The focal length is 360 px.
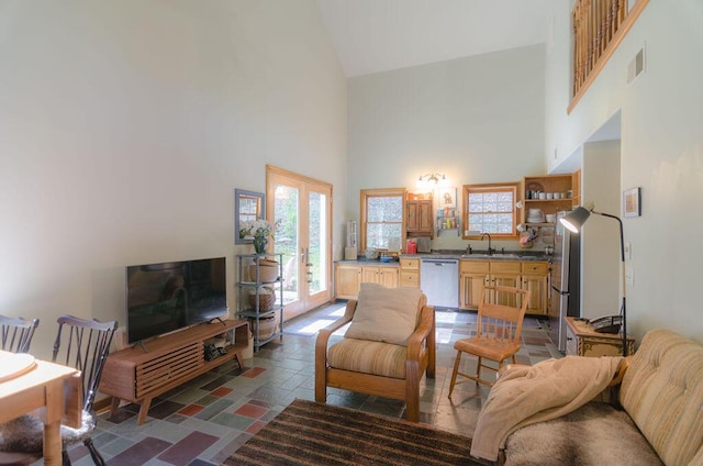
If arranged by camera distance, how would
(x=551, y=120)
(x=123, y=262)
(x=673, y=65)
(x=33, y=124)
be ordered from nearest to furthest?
(x=673, y=65) < (x=33, y=124) < (x=123, y=262) < (x=551, y=120)

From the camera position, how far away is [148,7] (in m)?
3.14

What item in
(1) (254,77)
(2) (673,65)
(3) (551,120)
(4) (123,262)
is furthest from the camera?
(3) (551,120)

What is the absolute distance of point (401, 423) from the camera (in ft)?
8.36

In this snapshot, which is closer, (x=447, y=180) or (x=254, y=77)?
(x=254, y=77)

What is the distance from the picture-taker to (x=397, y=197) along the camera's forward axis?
23.5 feet

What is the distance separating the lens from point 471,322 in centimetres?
538

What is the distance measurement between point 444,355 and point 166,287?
2931 millimetres

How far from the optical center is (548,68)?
5.87m

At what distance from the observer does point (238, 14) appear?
4.26 metres

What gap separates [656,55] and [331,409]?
3185mm

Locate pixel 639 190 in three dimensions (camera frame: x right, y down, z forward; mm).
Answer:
(1931, -283, 2389)

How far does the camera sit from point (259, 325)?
4227 mm

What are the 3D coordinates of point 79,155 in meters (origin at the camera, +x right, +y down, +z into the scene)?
(-2.01, -0.57, 2.64)

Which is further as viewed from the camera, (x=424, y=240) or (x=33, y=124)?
(x=424, y=240)

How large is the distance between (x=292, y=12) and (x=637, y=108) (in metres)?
4.76

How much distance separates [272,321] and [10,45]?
11.0ft

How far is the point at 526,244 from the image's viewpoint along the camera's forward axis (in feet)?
20.3

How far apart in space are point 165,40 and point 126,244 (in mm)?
1920

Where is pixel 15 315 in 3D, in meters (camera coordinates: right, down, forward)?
(-2.18, 0.54, 2.32)

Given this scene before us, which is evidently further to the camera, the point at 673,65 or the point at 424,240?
the point at 424,240

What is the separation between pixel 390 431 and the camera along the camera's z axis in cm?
246

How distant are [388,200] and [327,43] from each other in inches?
123
